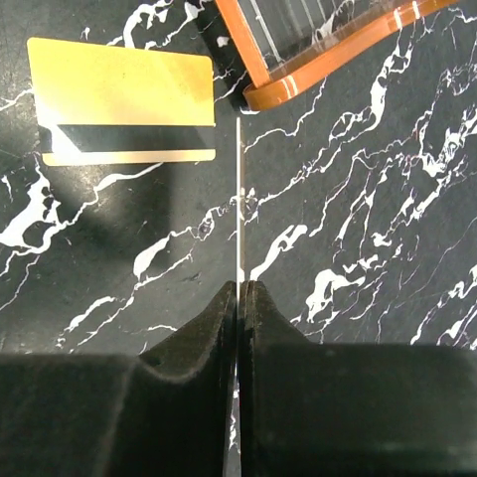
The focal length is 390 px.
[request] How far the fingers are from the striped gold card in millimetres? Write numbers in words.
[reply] One hundred ten millimetres.
